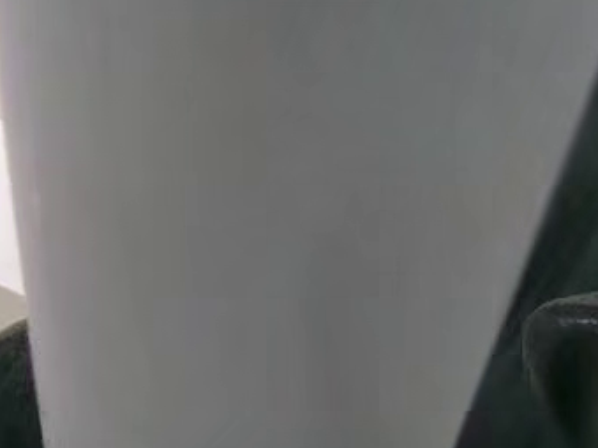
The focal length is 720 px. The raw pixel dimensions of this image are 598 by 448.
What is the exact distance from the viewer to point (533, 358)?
0.301 feet

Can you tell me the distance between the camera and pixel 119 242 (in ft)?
0.170

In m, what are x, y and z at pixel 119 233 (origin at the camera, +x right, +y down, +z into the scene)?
(-0.013, 0.001, 0.052)

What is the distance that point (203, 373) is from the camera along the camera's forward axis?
0.053 metres

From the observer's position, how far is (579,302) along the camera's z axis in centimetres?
9.1

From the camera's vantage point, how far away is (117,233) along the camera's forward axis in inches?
2.03

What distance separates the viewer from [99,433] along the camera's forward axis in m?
0.058

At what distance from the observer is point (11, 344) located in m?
0.068

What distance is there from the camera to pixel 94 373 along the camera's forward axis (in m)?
0.056

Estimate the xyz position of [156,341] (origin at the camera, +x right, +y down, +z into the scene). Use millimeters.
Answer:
(-11, 9, 53)

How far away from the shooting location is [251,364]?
5.3cm
